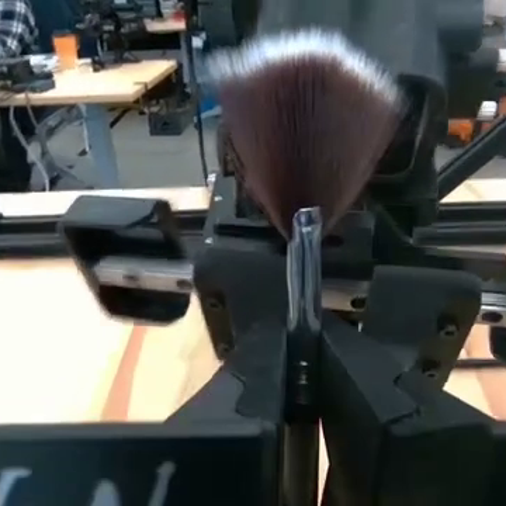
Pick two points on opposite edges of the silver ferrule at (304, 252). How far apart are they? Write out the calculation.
Physical size: about 2.7 cm
Edge pixels: (304, 208), (304, 331)
Apparent size = 331 - 208 = 123 px
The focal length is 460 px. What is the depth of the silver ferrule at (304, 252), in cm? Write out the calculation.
Depth = focal length * physical size / apparent size = 460 * 2.7 / 123 = 10.1 cm
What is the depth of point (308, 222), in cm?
10.2
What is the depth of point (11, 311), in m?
0.42
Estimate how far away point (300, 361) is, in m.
0.10
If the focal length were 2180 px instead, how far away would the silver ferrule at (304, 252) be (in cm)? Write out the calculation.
Depth = focal length * physical size / apparent size = 2180 * 2.7 / 123 = 47.9 cm
